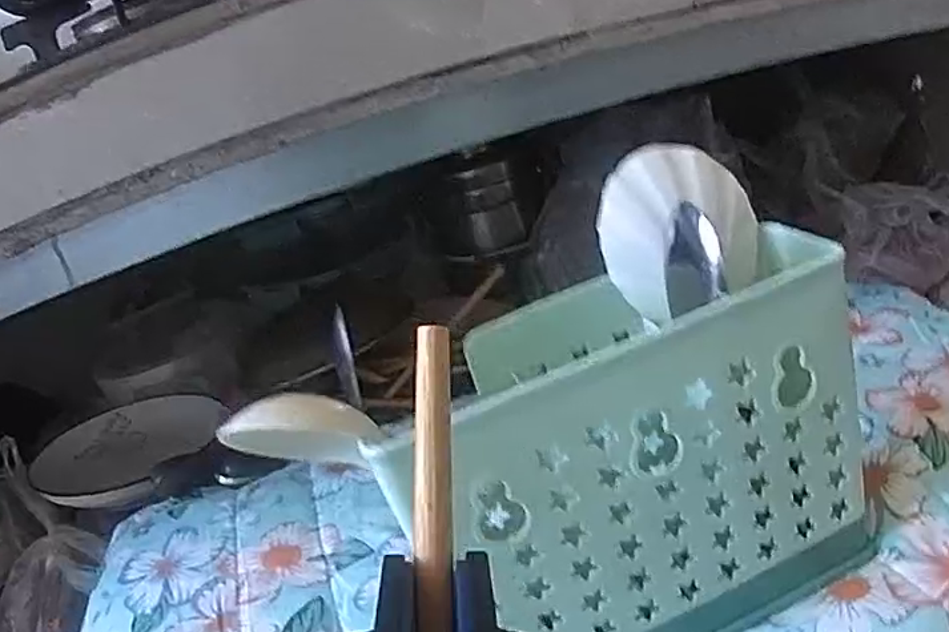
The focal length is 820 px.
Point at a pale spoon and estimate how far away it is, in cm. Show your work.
Position in the image: (293, 429)
Edge pixels: (221, 427), (377, 427)
Apparent size = 377 − 221 = 156 px
Real size ≈ 5.1 cm
Distance from the camera = focal length × real size / apparent size = 820 × 5.1 / 156 = 26.8 cm
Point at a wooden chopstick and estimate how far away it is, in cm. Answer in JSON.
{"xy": [433, 465], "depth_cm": 12.7}
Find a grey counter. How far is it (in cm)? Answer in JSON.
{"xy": [300, 65], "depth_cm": 36.7}
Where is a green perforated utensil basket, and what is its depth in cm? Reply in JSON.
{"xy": [646, 491], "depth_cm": 27.7}
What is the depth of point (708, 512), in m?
0.288
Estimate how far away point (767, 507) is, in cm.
29.5
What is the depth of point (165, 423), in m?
0.768
